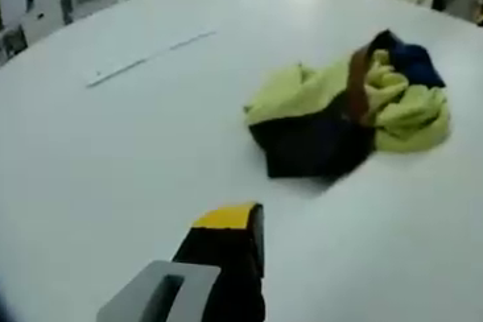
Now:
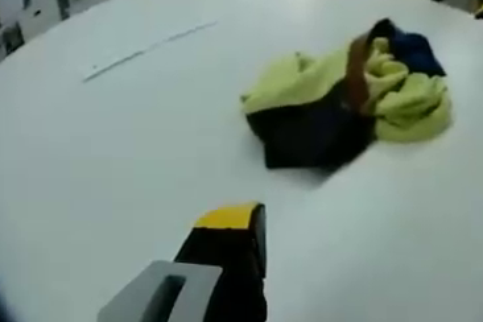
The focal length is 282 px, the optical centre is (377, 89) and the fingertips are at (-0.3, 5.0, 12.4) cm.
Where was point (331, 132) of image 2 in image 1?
[332, 142]
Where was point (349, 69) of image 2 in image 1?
[349, 81]
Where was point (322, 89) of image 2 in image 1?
[323, 100]
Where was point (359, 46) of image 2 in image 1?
[360, 58]
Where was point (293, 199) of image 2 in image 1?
[293, 207]
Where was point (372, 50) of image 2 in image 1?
[373, 62]
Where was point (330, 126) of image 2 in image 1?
[331, 136]
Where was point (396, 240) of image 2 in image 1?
[394, 248]
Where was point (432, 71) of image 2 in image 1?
[431, 83]
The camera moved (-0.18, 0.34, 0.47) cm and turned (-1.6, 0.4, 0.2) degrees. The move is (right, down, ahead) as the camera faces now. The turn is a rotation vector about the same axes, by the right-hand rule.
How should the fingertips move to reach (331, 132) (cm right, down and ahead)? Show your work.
In image 1: (332, 142)
Lens distortion: small
With the camera's turn undone = (332, 142) rotated by (1.6, -0.4, -0.2) degrees = (330, 134)
Disparity in y = 134 − 132 = 2 px, too small to triangulate
Depth by eye ≈ 23.4 cm
Right of the camera = (x − centre x) × depth / focal length = (331 − 377) × 23.4 / 282 = -3.8 cm
Down from the camera = (y − centre y) × depth / focal length = (132 − 89) × 23.4 / 282 = 3.6 cm
Offset = (right, down, depth) − fingertips = (-3.8, 3.6, 23.4) − (-0.3, 5.0, 12.4) = (-3.5, -1.4, 11.0) cm
Would closing now pinch that exact spot? no
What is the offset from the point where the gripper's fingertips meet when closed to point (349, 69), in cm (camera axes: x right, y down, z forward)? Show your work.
In image 1: (349, 81)
Lens distortion: small
With the camera's turn undone = (349, 81) rotated by (1.6, -0.4, -0.2) degrees = (347, 73)
Disparity in y = 73 − 69 = 4 px, too small to triangulate
Depth by eye ≈ 27.4 cm
Right of the camera = (x − centre x) × depth / focal length = (349 − 377) × 27.4 / 282 = -2.7 cm
Down from the camera = (y − centre y) × depth / focal length = (69 − 89) × 27.4 / 282 = -1.9 cm
Offset = (right, down, depth) − fingertips = (-2.7, -1.9, 27.4) − (-0.3, 5.0, 12.4) = (-2.4, -6.9, 15.0) cm
Would closing now pinch that exact spot? no
